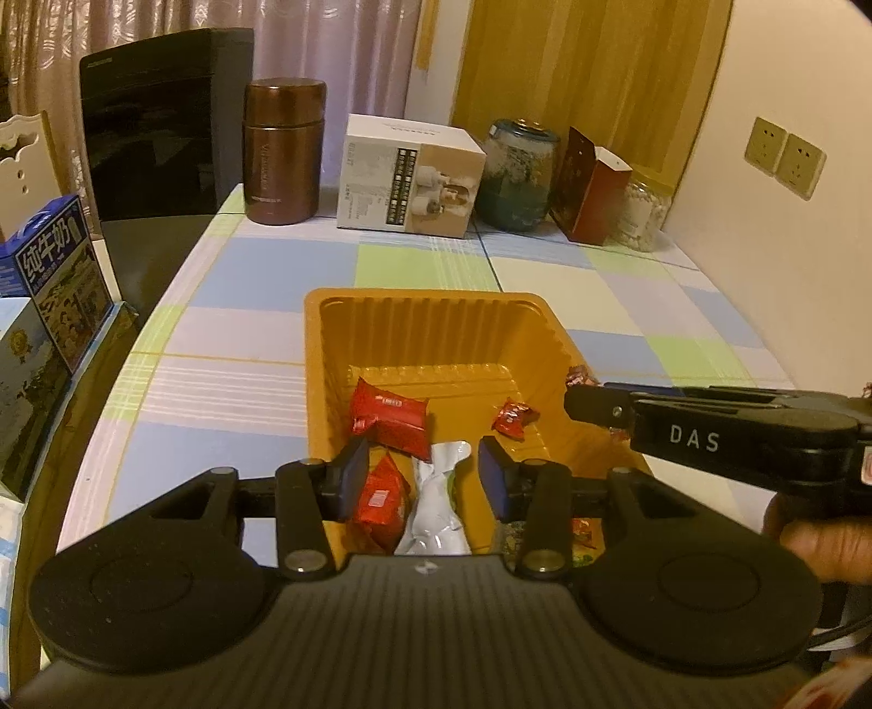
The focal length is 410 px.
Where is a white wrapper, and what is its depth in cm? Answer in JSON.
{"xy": [436, 502], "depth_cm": 23.7}
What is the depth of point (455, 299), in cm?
34.0
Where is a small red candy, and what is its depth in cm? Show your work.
Location: (512, 417)
Opposite edges: (504, 436), (524, 404)
Apparent span = sqrt((524 - 504)^2 + (436 - 404)^2) = 38 px
Physical span: about 3.1 cm
Distance from the camera = focal length * physical span / apparent span = 410 * 3.1 / 38 = 33.4 cm
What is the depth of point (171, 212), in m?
0.677
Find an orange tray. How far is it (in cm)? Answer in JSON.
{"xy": [425, 305], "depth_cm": 33.5}
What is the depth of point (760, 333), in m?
0.510
